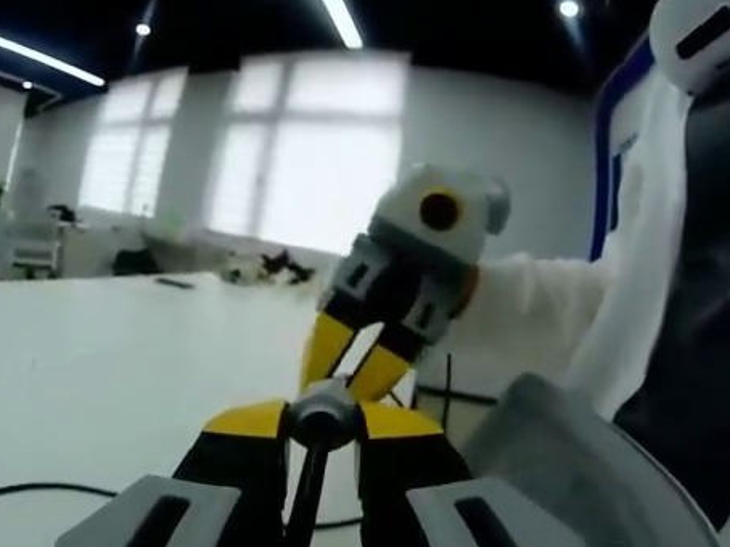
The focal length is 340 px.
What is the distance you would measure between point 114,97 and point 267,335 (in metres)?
3.804

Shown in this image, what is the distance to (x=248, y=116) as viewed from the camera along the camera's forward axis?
2494 millimetres

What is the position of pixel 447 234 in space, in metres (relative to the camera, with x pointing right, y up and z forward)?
(0.056, 0.026, 0.223)

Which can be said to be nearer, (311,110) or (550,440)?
(550,440)

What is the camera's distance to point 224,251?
2.548 meters

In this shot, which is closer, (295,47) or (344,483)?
(344,483)

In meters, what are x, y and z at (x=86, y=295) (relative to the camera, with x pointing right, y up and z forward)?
(-0.872, -0.087, 0.813)

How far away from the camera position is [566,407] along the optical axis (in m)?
0.227

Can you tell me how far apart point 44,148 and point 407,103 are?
4.960m

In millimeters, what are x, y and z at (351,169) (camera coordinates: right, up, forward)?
(-90, 748, 2388)

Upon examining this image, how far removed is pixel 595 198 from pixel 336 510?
2572mm

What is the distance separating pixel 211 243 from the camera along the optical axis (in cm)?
257.5

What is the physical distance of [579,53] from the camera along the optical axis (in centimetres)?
191.6

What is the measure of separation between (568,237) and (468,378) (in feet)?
4.161

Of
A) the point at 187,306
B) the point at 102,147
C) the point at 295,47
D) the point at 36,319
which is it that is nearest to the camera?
the point at 36,319

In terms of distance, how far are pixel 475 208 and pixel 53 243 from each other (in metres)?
3.195

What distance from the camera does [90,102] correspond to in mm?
2808

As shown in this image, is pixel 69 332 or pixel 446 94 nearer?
pixel 69 332

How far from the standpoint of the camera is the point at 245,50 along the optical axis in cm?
246.2

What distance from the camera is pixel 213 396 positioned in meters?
0.530

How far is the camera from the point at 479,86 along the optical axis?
2173mm

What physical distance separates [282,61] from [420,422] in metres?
3.038

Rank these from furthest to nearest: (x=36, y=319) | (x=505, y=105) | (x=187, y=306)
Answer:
(x=505, y=105), (x=187, y=306), (x=36, y=319)
